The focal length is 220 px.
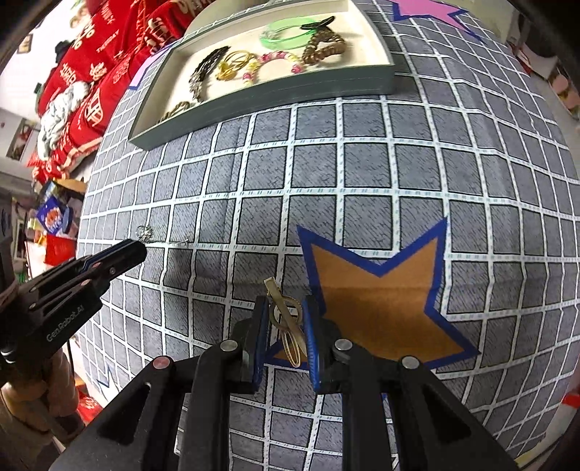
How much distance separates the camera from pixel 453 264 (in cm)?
12.0

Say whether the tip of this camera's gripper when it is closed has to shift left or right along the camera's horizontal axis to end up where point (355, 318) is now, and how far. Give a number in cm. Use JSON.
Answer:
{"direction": "right", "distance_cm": 4.6}

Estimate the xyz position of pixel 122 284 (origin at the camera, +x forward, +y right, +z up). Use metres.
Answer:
(0.219, -0.199, -0.045)

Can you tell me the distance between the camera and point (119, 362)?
0.216 metres

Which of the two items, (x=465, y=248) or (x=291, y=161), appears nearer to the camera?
(x=465, y=248)

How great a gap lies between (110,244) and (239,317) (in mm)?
225

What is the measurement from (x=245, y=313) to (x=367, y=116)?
0.185 metres

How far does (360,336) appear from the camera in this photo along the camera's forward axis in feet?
0.444

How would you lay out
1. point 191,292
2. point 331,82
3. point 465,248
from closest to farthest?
point 465,248
point 331,82
point 191,292

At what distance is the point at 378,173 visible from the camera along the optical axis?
0.143m

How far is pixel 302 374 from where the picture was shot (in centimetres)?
14.4

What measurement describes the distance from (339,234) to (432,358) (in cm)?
11.3

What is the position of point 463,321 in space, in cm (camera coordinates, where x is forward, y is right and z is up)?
(11.3, 12.6, -5.2)

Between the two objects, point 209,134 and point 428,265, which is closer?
point 428,265

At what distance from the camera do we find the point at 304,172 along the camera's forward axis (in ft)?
0.530

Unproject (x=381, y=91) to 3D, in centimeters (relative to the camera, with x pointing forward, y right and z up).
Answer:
(14.4, 8.4, 13.5)

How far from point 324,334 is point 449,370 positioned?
0.122 meters

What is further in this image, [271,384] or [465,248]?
[271,384]

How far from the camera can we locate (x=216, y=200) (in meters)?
0.181

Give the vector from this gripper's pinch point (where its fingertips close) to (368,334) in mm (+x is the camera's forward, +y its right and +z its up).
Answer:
(5, 55, -22)

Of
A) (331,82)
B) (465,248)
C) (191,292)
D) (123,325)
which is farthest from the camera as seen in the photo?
(123,325)

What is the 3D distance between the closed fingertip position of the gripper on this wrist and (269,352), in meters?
0.049

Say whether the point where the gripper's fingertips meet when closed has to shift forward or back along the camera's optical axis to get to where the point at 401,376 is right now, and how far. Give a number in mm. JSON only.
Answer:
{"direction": "back", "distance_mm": 73}

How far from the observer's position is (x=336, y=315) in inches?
5.60

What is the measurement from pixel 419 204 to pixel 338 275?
77mm

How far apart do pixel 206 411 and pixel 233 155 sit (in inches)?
7.43

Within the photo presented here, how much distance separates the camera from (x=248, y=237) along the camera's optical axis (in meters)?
0.169
